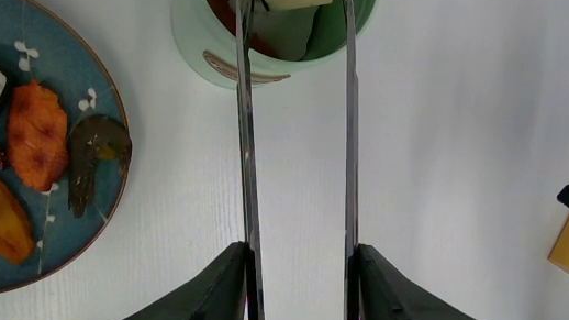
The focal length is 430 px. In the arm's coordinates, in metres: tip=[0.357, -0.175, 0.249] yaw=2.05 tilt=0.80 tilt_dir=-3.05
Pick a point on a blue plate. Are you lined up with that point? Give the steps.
Blue plate: pixel (7, 30)
Where the gripper would land, going straight down: (208, 184)
Error right in the picture ≈ -0.136 m
Error up in the picture ≈ 0.112 m
Picture right, in the arm's axes = (cos(yaw), sin(yaw)) = (cos(2.05), sin(2.05)) = (-0.461, 0.887)
Picture up, in the arm's axes = (-sin(yaw), cos(yaw)) = (-0.887, -0.461)
Move = error right × picture right + error up × picture up = -0.136 × (-0.461, 0.887) + 0.112 × (-0.887, -0.461) = (-0.037, -0.172) m
New position = tip + move = (0.357, -0.175) + (-0.037, -0.172) = (0.320, -0.347) m
Length of the move = √((-0.037)² + (-0.172)²) = 0.176 m
Lined up (within 0.02 m)? 0.176 ≥ 0.02, so no
